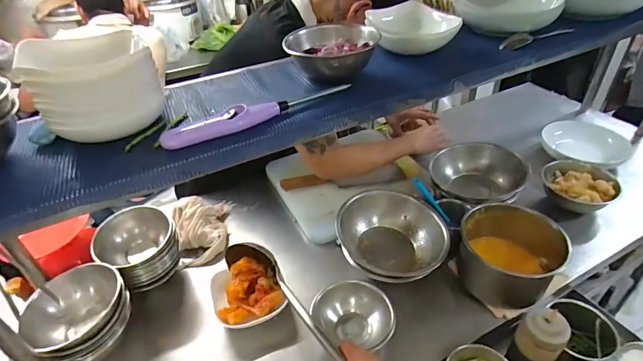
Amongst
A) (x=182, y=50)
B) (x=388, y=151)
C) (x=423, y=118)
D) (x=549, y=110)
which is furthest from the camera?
(x=182, y=50)

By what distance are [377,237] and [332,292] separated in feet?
0.613

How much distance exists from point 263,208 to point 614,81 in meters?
2.289

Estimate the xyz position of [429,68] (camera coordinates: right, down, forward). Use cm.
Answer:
(18.2, -18.9, 63.9)

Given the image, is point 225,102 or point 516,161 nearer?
point 225,102

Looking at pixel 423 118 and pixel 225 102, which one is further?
pixel 423 118

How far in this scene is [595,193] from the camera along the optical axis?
0.843 metres

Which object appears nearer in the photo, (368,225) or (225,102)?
(225,102)

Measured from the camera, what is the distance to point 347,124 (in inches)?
21.68

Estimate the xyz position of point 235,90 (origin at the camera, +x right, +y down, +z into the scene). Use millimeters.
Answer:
(-142, -149, 623)

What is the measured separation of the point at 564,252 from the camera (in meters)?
0.712

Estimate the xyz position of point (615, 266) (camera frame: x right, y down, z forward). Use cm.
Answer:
(82.1, 23.9, 105.7)

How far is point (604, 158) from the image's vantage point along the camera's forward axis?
104.7 cm

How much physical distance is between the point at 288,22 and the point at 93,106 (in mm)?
470

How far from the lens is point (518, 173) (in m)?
0.887

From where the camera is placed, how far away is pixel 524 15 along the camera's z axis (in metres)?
0.719

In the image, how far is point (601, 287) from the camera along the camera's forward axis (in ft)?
3.717

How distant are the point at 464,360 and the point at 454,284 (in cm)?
15.1

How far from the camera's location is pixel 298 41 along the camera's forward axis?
0.628 meters

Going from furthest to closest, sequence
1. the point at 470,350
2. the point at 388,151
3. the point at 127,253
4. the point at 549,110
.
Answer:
the point at 549,110
the point at 388,151
the point at 127,253
the point at 470,350

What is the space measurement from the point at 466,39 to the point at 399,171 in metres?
0.430

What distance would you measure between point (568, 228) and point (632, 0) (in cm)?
50.1

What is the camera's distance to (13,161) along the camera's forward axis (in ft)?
1.625
